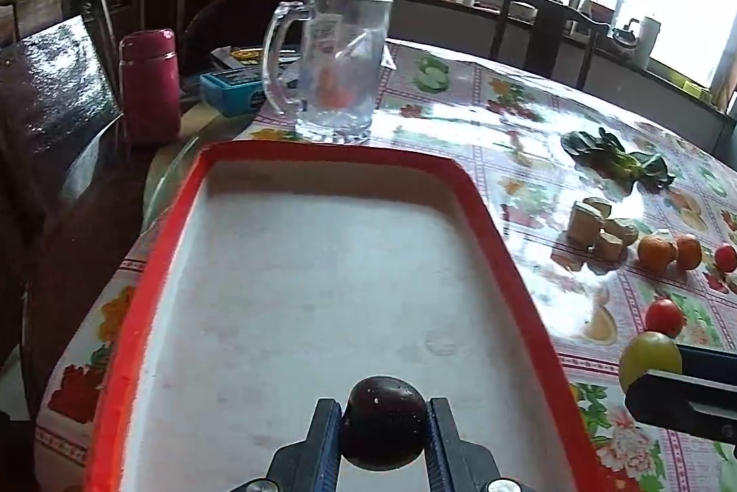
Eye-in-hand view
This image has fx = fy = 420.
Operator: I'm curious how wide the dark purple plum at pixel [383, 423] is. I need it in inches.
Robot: My estimate is 0.9 in.
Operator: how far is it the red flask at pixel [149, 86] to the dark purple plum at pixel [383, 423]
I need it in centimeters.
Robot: approx 44.4 cm
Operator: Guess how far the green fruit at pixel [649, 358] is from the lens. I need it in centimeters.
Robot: The depth is 12.3 cm.
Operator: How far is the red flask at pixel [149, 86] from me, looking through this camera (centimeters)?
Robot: The depth is 35.9 cm.
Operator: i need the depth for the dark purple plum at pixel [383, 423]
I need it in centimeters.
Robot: 11.0 cm from the camera.
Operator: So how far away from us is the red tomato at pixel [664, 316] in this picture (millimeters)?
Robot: 249 mm from the camera.
